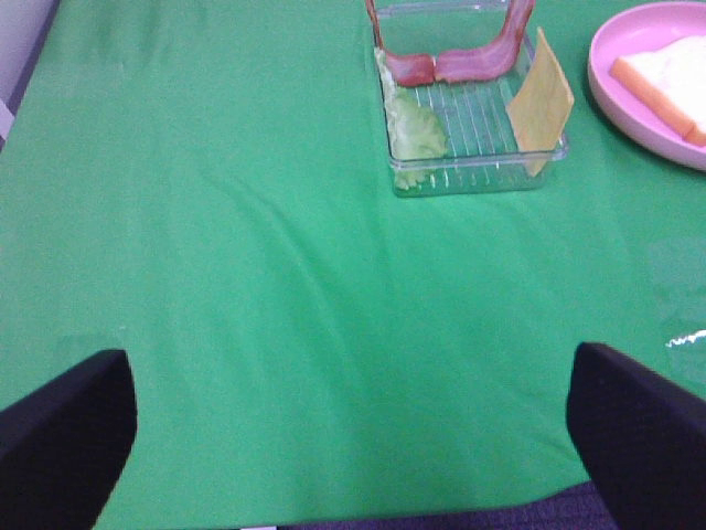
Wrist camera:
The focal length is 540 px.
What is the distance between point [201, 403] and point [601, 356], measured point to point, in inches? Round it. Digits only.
12
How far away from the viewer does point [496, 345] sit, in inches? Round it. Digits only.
14
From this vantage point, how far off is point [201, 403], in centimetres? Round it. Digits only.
35
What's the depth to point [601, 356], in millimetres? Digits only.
109
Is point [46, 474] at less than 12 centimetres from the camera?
Yes.
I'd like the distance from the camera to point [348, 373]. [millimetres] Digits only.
359
